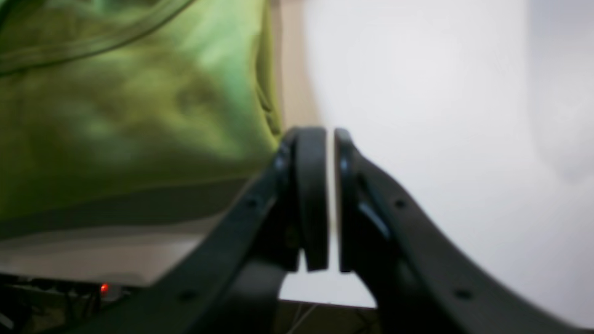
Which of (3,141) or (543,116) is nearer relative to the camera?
(3,141)

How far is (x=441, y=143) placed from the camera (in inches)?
8.24

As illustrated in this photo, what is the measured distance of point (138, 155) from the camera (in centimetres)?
16.9

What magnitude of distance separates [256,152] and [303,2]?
0.125 m

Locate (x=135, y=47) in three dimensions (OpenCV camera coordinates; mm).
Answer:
(-81, -61, 183)

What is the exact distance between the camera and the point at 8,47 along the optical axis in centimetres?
18.4

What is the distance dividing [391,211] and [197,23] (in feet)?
0.511

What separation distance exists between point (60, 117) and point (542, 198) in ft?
0.904

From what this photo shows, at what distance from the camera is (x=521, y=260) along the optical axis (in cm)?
19.3

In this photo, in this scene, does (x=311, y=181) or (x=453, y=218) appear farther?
(x=453, y=218)

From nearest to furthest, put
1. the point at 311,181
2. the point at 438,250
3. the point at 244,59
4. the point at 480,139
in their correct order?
1. the point at 438,250
2. the point at 311,181
3. the point at 244,59
4. the point at 480,139

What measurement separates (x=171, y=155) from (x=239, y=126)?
3.6 cm

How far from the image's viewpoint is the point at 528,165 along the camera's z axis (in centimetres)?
20.7

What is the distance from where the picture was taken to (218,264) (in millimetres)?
66

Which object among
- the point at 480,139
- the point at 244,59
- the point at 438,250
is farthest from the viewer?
the point at 480,139

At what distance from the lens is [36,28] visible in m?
0.190

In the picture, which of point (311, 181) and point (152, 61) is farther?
point (152, 61)

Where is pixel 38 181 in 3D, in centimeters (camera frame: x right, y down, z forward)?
(-12.4, 0.7, 17.4)

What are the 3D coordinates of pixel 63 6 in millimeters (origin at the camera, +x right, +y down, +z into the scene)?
(-129, -89, 201)

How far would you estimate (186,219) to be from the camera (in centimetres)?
19.7

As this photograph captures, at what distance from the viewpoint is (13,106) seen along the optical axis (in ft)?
0.574

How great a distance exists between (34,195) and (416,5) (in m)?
0.256

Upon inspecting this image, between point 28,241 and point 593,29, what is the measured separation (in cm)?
39.5
